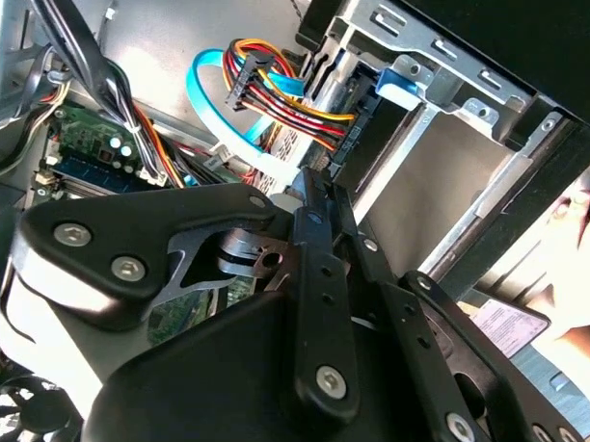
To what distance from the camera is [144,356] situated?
6.2 cm

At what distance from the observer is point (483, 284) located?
1.394ft

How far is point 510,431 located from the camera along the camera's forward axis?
0.262ft

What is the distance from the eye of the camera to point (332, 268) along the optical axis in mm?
95

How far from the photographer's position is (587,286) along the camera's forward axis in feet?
1.291

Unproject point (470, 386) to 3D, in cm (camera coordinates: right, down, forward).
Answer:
(4.4, 4.2, 9.6)

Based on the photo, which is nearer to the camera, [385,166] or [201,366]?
[201,366]

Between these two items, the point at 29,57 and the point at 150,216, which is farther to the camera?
the point at 29,57

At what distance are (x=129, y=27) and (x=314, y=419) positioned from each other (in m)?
0.298

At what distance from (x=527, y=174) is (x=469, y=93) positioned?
4.2cm

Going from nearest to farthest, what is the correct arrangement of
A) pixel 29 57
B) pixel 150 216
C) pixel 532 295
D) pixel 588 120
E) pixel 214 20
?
pixel 150 216 < pixel 588 120 < pixel 29 57 < pixel 214 20 < pixel 532 295

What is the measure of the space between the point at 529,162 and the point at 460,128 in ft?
0.266

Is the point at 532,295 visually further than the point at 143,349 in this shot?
Yes

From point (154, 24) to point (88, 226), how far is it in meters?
0.252

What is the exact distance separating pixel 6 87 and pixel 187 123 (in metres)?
0.126

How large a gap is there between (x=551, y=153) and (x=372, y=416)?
138mm

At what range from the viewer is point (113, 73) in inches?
8.46

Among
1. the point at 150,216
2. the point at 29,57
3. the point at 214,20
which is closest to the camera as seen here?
the point at 150,216

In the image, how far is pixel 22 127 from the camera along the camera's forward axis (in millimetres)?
286

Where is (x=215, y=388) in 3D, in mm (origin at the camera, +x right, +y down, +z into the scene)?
(-13, 27, 61)

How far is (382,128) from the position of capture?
16.3cm

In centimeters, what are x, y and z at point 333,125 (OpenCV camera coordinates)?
(1.5, -3.8, 15.3)

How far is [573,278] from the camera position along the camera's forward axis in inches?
15.60
